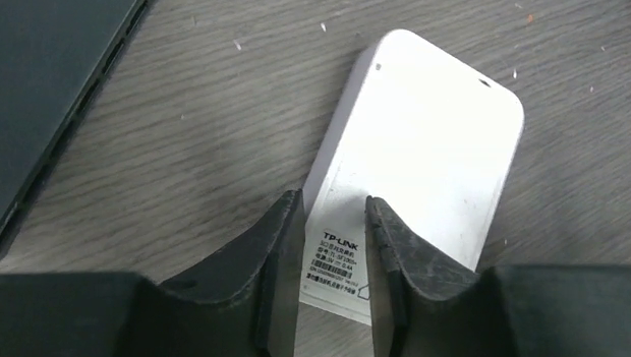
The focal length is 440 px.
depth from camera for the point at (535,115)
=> 202 mm
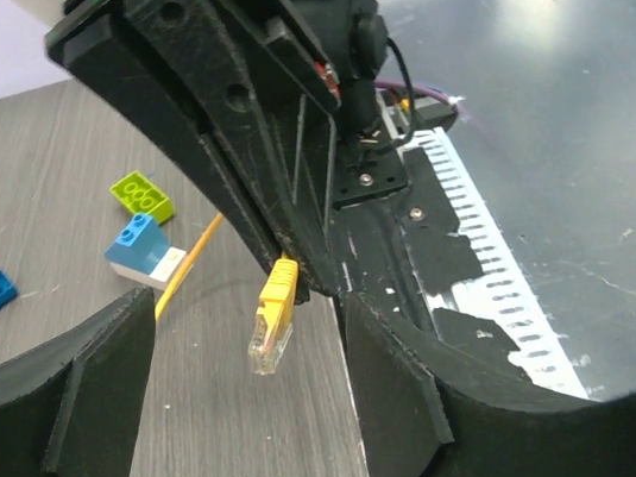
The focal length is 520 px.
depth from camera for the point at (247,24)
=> 171 mm
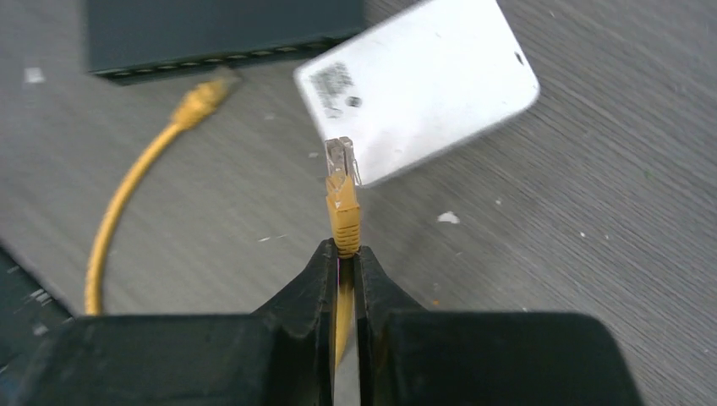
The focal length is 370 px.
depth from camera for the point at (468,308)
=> 195 mm
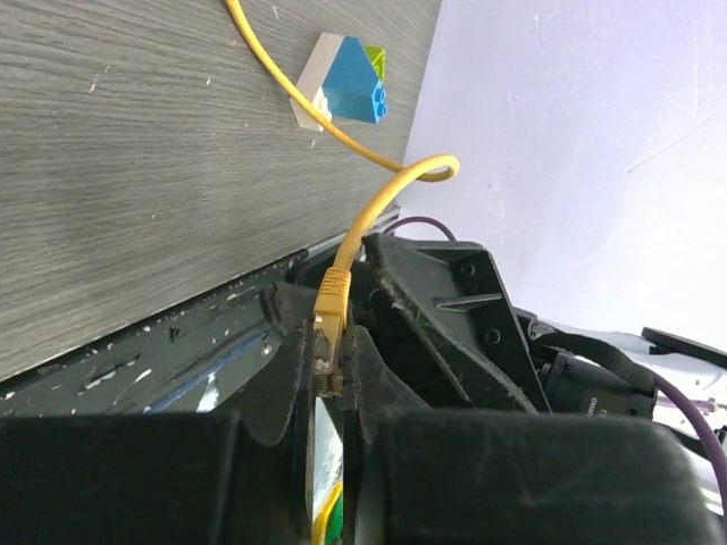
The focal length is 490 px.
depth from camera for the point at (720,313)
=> 701 mm
